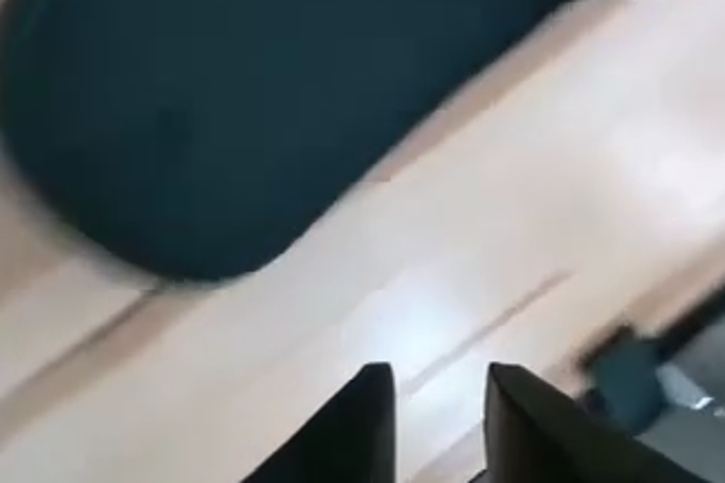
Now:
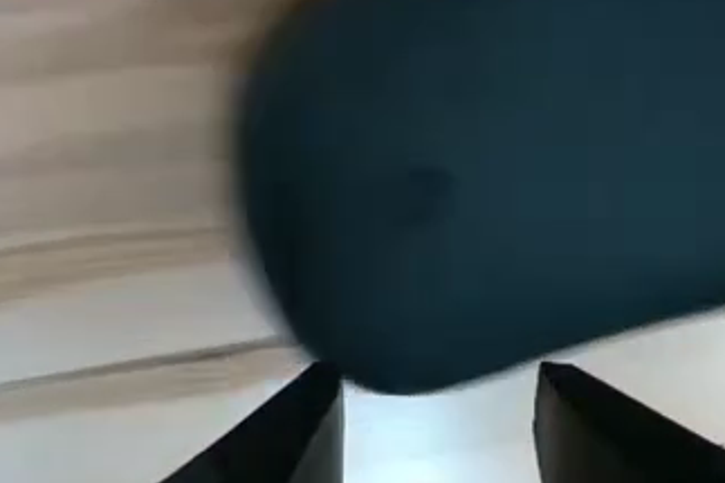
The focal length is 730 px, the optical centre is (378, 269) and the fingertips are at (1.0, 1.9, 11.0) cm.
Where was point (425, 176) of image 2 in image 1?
[168, 115]
